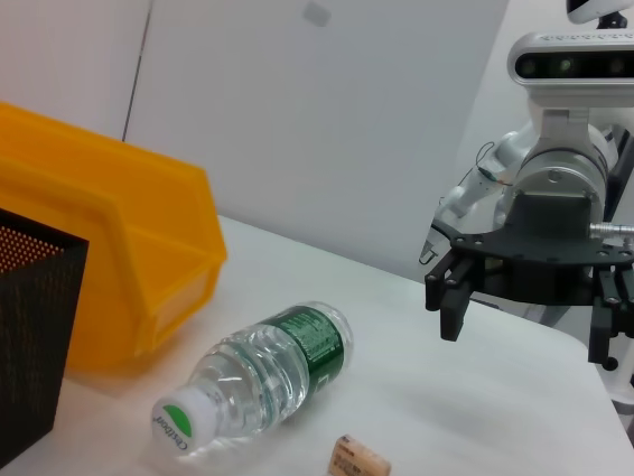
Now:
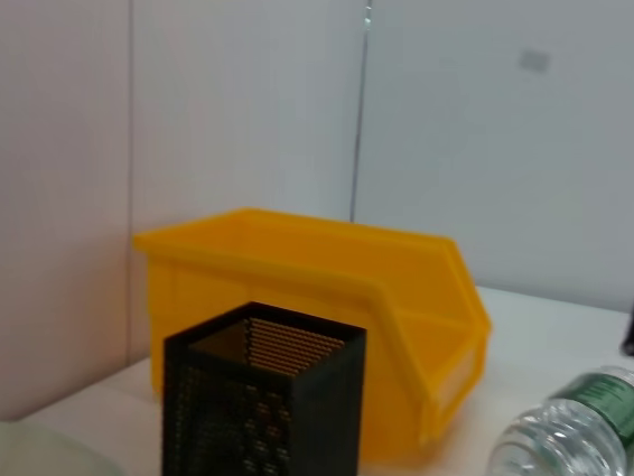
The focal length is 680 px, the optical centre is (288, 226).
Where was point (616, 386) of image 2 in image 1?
[316, 319]
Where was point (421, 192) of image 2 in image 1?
[195, 121]
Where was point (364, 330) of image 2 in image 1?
[86, 241]
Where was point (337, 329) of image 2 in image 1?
[61, 237]
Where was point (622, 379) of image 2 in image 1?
[324, 313]
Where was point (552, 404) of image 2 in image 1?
[260, 329]
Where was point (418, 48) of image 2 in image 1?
out of view
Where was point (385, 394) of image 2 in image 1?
[107, 307]
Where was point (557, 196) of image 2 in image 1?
[315, 148]
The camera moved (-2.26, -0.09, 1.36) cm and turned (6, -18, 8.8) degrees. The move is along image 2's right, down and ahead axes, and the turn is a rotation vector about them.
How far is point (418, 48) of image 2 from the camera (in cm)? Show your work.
In image 1: out of view, so can't triangulate
Depth ~ 80.3 cm
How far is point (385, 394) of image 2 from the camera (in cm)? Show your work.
In image 1: (107, 307)
Lens distortion: small
Without the rotation = (107, 307) rotated by (-6, 18, -8.8) degrees = (343, 387)
Disparity in x = 343 - 385 = -42 px
Pixels from centre = 343 - 288 = 55 px
Depth = (focal length * move right - pixels from centre * move ahead) / disparity = (680 * (-2.26) - 55 * 1.36) / (-42) = (-1536.8 - 74.8) / (-42) = -1611.6 / (-42) = 38.4 cm
